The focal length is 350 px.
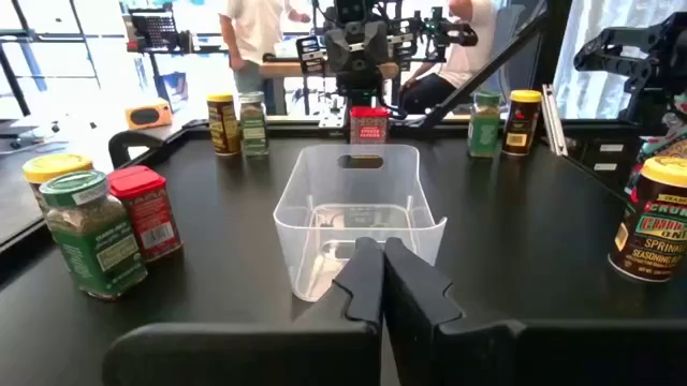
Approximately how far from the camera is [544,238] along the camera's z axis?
44.1cm

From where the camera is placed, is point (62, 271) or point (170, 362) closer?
point (170, 362)

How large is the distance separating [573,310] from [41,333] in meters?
0.501

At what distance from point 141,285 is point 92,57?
397.0cm

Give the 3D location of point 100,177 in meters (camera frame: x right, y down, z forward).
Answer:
(-0.235, -0.018, 0.329)

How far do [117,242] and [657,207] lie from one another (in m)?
0.526

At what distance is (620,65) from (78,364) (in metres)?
1.095

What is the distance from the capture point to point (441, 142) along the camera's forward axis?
0.753m

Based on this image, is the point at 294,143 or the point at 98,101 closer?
the point at 294,143

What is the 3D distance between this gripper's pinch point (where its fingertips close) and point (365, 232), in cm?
17.0

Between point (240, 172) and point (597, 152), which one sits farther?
point (597, 152)

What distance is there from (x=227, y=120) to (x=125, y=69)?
3552 millimetres

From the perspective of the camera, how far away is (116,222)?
13.27 inches

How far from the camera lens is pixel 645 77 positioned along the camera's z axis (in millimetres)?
730

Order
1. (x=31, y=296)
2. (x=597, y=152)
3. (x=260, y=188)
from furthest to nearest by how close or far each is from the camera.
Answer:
(x=597, y=152) → (x=260, y=188) → (x=31, y=296)

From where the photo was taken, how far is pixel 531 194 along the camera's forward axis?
54.5cm

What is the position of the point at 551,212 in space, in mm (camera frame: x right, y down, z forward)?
(294, 24, 497)

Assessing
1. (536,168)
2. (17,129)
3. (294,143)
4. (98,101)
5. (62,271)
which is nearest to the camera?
(62,271)

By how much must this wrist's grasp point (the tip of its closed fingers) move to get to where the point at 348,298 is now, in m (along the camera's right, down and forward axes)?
(-0.010, 0.000, -0.043)

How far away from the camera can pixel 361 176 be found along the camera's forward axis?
45.0 cm

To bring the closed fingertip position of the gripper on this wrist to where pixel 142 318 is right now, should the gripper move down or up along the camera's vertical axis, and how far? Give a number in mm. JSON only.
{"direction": "down", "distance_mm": 98}

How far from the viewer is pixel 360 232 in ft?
0.916

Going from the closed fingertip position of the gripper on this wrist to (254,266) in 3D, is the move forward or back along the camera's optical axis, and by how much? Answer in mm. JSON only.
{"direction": "forward", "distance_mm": 285}

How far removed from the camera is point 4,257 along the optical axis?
0.402 m

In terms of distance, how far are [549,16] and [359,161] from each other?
21.24 inches

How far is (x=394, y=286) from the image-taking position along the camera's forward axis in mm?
82

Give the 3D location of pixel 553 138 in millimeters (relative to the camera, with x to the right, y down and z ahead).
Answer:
(428, -119, 715)
